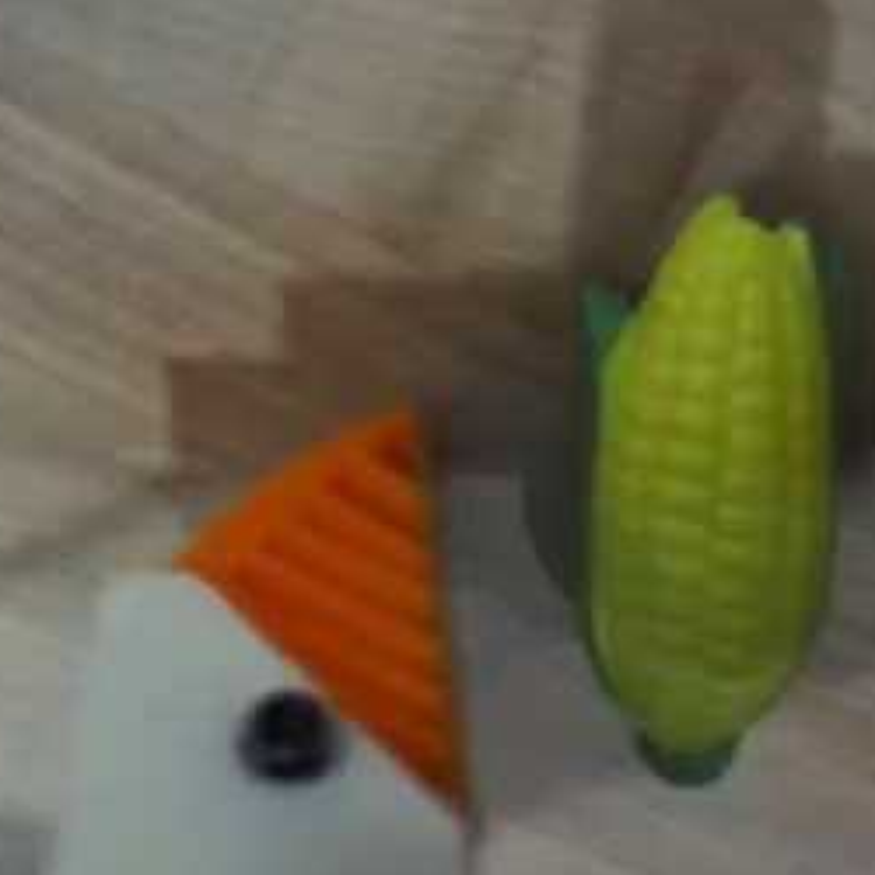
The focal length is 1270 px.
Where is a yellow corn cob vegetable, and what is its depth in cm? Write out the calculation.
Location: (712, 477)
Endpoints: (593, 486), (827, 486)
Apparent size = 827 - 593 = 234 px
Real size ≈ 3.2 cm
Depth = focal length × real size / apparent size = 1270 × 3.2 / 234 = 17.4 cm
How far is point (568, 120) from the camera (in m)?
0.178
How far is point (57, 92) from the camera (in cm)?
17.6
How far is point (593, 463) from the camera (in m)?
0.189
